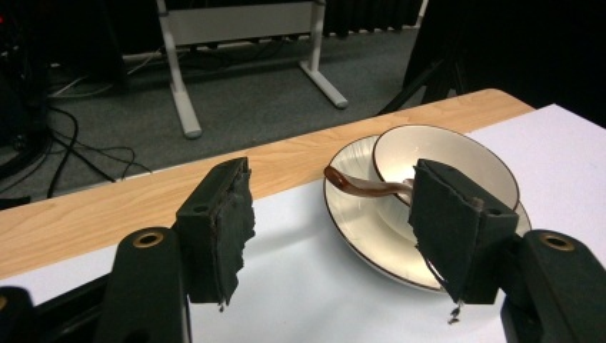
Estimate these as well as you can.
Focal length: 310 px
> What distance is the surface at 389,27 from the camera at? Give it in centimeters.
Roughly 241.8 centimeters.
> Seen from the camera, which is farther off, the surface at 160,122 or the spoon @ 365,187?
The surface at 160,122, it's more distant.
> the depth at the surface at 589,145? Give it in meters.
I'd estimate 0.416 meters.
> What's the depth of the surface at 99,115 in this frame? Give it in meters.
Its depth is about 1.403 meters.
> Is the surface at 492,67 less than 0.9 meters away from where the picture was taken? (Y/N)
N
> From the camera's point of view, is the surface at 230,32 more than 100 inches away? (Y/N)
N
